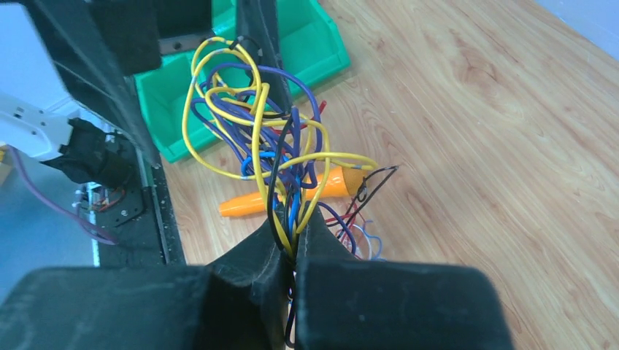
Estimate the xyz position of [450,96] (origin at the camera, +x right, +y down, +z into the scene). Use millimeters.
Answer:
(224, -120, 487)

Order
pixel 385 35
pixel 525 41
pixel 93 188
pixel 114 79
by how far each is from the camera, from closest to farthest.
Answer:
pixel 114 79, pixel 525 41, pixel 385 35, pixel 93 188

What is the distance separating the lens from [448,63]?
1.673 ft

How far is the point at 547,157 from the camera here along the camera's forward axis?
415 millimetres

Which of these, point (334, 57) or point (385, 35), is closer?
point (334, 57)

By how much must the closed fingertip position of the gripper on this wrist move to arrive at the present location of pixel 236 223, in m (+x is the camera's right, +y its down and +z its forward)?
(-0.106, 0.063, 0.356)

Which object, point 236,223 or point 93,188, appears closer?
point 236,223

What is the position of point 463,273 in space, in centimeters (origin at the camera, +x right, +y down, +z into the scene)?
(1.7, 1.1, 3.4)

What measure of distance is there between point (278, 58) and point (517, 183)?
0.376m

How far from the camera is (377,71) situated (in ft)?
1.778

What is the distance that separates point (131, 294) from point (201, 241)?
51.2cm

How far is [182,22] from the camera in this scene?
8.64 inches

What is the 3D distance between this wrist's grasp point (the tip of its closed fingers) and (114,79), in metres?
0.109

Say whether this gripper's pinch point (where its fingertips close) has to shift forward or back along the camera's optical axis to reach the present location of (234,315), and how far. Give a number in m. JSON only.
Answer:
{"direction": "back", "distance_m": 0.100}

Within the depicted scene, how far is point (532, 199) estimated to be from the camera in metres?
0.401

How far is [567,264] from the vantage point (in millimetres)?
365

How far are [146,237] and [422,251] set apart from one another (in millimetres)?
448

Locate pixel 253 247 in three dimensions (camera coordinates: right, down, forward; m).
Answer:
(-0.015, 0.021, 0.089)

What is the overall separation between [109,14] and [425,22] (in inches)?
20.98

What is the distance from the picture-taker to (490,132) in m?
0.449

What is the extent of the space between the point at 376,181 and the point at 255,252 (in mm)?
400

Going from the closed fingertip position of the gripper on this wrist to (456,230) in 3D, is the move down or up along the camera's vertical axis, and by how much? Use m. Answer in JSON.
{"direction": "down", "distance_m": 0.057}

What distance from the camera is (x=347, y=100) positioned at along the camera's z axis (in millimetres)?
537

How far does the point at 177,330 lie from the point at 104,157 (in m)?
0.606

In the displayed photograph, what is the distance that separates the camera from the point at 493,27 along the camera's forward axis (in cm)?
51.2

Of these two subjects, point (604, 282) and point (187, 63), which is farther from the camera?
point (187, 63)

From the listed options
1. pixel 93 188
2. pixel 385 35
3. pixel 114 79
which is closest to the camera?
pixel 114 79
